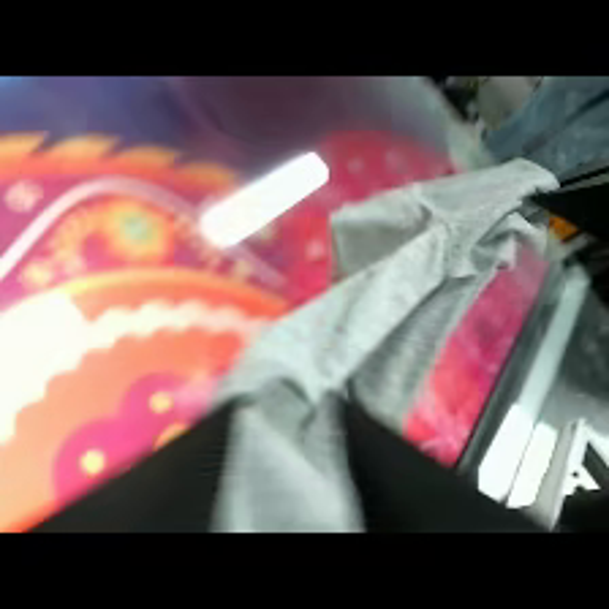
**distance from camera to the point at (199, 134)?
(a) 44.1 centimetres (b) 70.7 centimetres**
(b) 70.7 centimetres

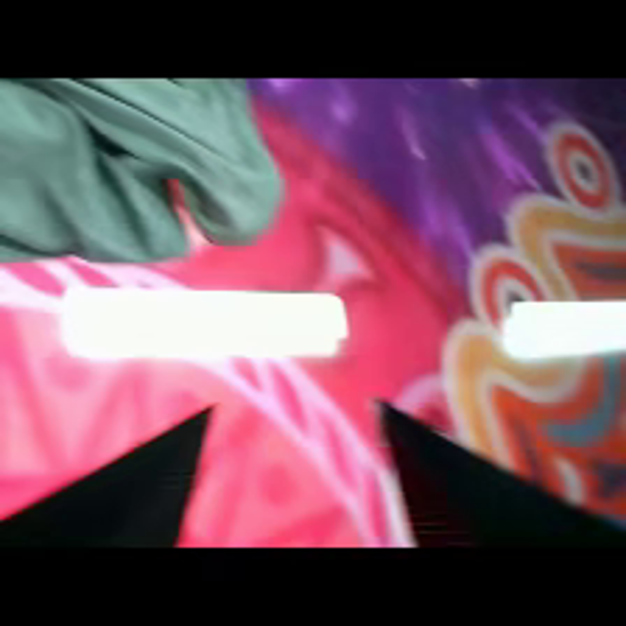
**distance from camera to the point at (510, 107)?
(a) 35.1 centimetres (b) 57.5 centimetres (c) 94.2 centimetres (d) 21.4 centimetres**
(b) 57.5 centimetres

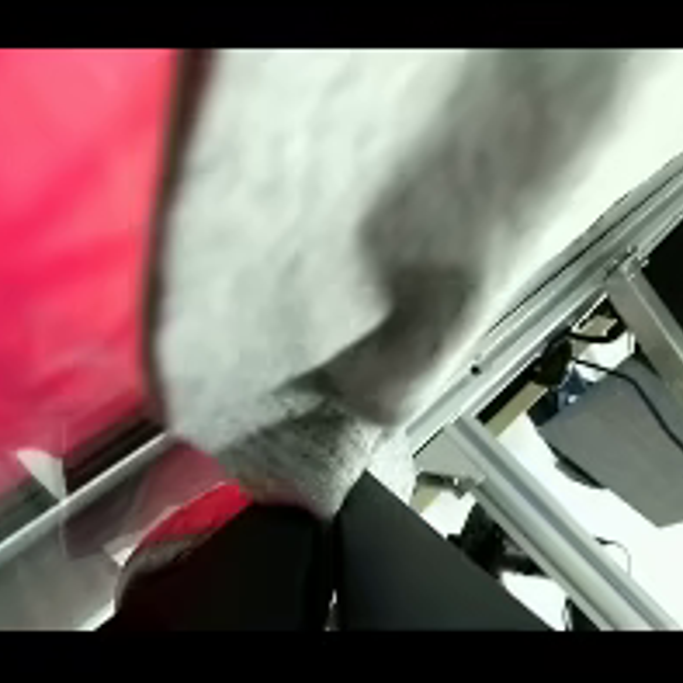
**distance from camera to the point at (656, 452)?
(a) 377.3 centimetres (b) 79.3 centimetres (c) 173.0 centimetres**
(c) 173.0 centimetres

